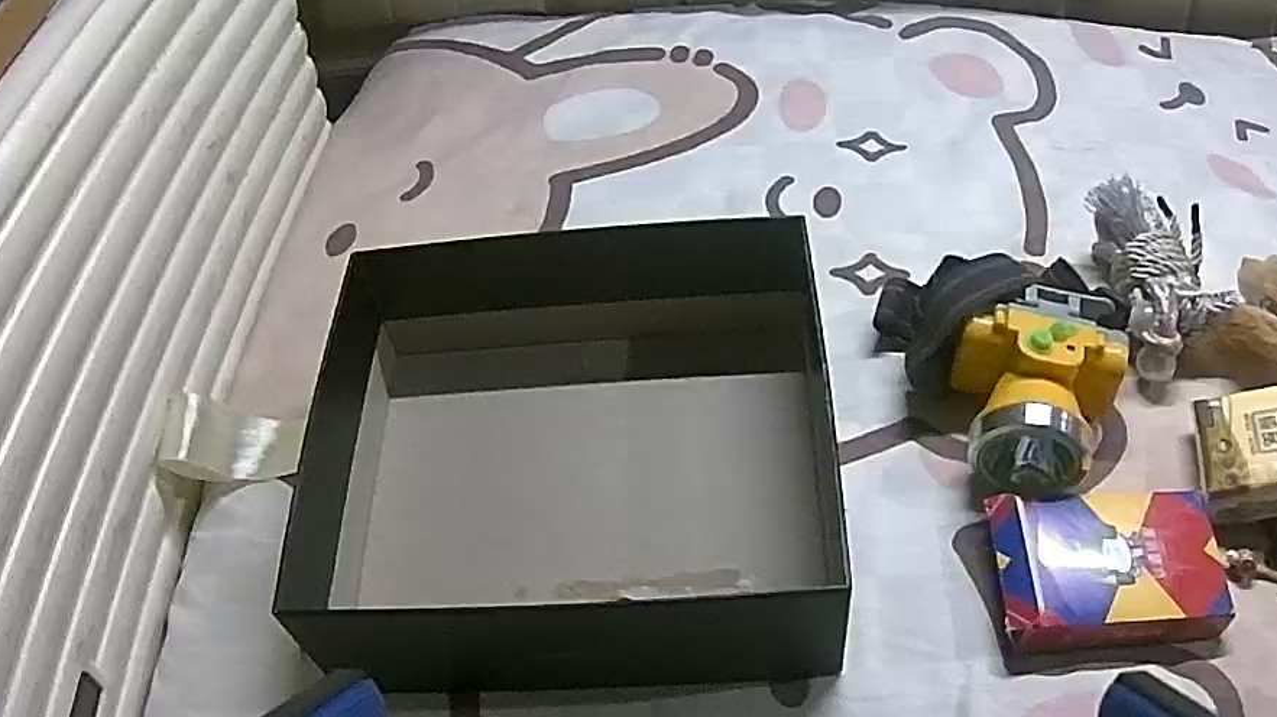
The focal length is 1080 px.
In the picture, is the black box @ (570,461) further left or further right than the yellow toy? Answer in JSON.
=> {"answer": "left"}
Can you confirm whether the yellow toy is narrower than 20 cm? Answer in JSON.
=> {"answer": true}
